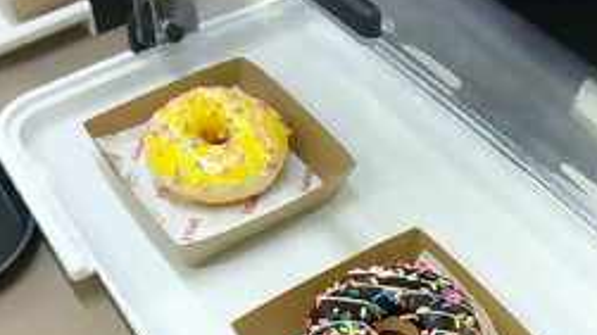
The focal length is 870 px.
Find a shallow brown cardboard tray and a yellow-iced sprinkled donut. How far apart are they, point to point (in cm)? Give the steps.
Shallow brown cardboard tray: at (327, 157), depth ≈ 54.9 cm
Yellow-iced sprinkled donut: at (215, 141), depth ≈ 55.5 cm
Offset in the image plane ≈ 7.2 cm
Depth offset = 55.5 − 54.9 = 0.6 cm
Straight-line distance = √(offset in the image plane² + depth offset²) = √(7.2² + 0.6²) = 7.2 cm
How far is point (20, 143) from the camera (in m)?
0.594
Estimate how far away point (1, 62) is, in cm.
70.1
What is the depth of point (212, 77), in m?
0.613
